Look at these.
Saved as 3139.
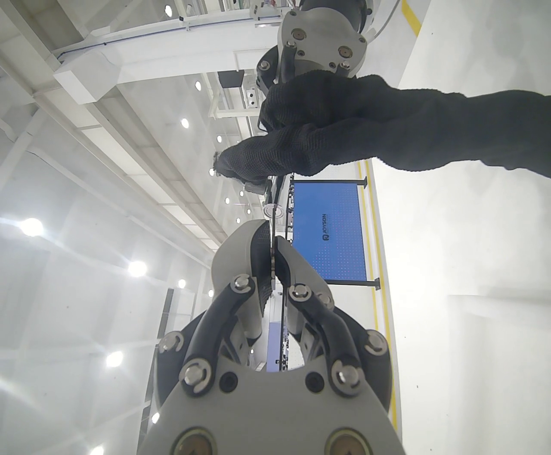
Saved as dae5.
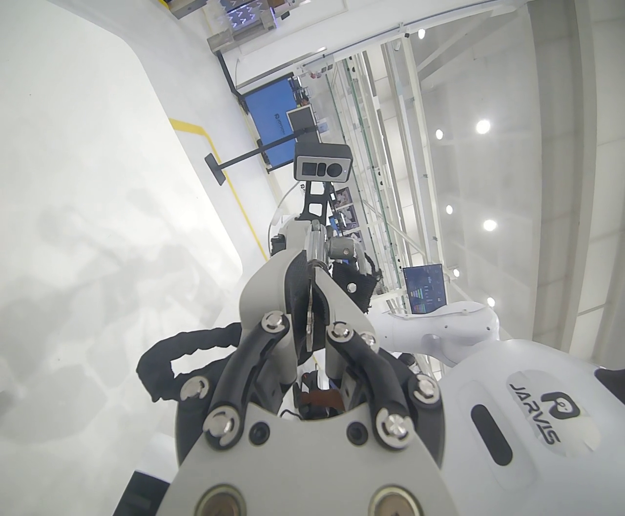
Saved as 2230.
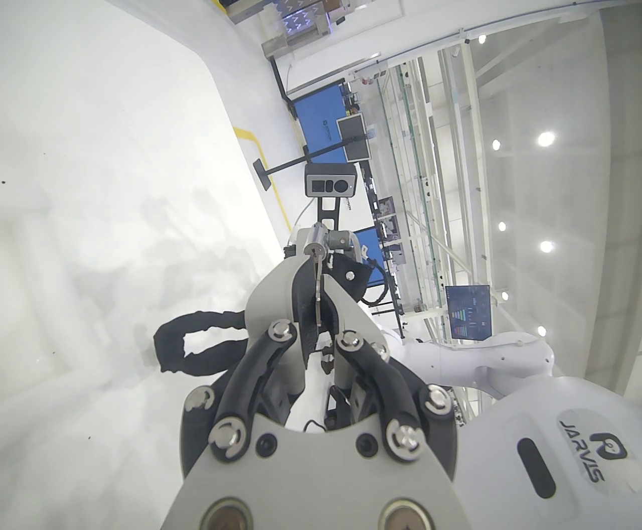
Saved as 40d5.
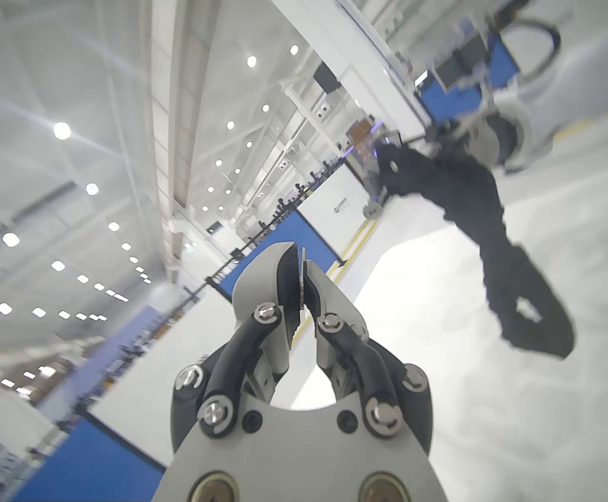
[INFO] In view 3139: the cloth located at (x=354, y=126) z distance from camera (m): 0.09
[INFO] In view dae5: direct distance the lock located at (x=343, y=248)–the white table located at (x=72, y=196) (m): 0.34
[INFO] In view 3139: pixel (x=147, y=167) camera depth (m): 3.16
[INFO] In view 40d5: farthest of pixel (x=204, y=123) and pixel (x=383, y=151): pixel (x=204, y=123)
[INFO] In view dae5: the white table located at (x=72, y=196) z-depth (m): 0.28
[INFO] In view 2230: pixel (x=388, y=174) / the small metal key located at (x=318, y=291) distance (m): 5.20
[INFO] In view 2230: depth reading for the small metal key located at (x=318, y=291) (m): 0.12
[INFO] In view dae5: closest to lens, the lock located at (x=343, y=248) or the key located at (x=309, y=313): key
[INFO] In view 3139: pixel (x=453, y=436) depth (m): 0.24
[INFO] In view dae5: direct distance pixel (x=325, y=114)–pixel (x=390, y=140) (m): 1.43
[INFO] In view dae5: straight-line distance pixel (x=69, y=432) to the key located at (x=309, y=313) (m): 0.28
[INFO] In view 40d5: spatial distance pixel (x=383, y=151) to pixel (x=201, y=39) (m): 3.93
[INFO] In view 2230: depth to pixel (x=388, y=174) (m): 4.71
